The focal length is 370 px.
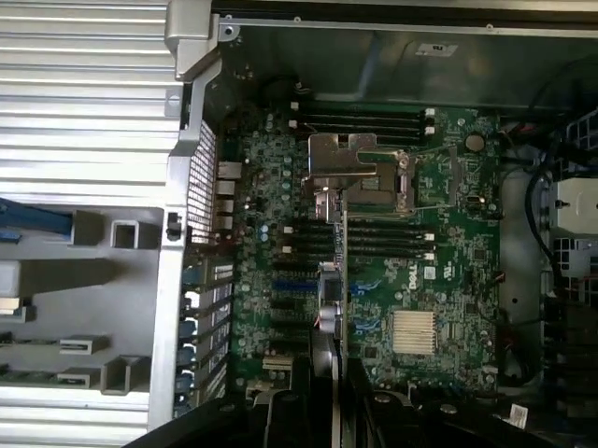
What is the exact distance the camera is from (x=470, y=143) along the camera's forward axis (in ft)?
1.329

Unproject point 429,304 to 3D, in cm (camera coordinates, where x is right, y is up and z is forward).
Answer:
(14.0, -8.2, 39.3)

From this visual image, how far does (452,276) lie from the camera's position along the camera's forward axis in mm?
394

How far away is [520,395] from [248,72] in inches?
17.01

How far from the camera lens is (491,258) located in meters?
0.395

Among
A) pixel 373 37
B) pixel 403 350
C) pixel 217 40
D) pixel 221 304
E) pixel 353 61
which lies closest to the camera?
pixel 217 40

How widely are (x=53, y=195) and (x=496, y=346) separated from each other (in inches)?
20.97

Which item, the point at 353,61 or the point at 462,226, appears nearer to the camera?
the point at 353,61

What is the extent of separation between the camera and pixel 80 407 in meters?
0.411

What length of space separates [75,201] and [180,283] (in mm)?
272

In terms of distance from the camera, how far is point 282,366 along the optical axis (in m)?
0.381

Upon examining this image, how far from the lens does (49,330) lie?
41.4cm

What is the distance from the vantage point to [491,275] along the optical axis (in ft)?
1.292

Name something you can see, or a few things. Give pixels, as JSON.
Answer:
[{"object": "gpu", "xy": [342, 280]}]

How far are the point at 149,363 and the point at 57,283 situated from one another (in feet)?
0.455

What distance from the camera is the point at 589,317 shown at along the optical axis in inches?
12.42

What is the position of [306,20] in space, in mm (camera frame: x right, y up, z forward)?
(6, 154, 269)

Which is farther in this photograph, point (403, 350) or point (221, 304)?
point (403, 350)
